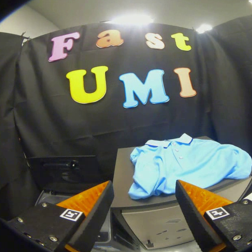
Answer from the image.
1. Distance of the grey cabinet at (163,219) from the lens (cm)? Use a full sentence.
Looking through the camera, the grey cabinet at (163,219) is about 21.3 cm away.
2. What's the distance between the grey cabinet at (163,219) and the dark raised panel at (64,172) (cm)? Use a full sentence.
The distance of the grey cabinet at (163,219) from the dark raised panel at (64,172) is about 45.4 cm.
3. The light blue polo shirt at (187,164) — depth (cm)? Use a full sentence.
From where the picture was taken, the light blue polo shirt at (187,164) is about 27.7 cm away.
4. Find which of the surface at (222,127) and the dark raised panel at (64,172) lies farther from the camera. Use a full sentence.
Of the surface at (222,127) and the dark raised panel at (64,172), the camera is farther from the surface at (222,127).
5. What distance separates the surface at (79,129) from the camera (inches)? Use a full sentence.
In camera coordinates, the surface at (79,129) has a depth of 37.1 in.
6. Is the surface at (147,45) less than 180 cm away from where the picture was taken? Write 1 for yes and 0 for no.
1
